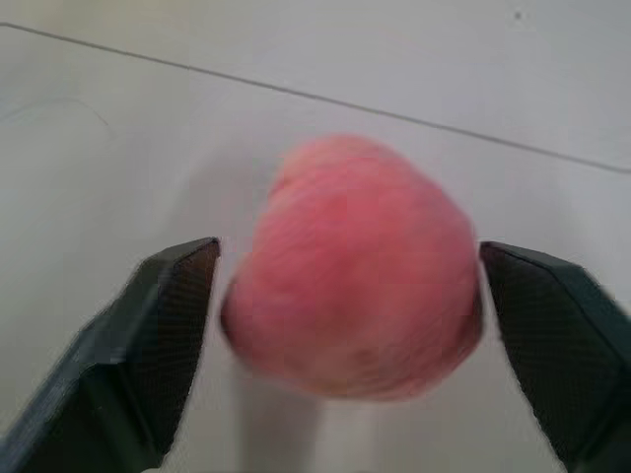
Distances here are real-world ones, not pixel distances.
How far is the spot at x=412, y=251 away from the spot at x=572, y=166? -> 14.5 cm.
Please identify which of the spot at x=366, y=457 and the spot at x=385, y=296 is nearest the camera. -> The spot at x=385, y=296.
Give the depth of the spot at x=412, y=251 relative to the camera. -> 7.6 cm.
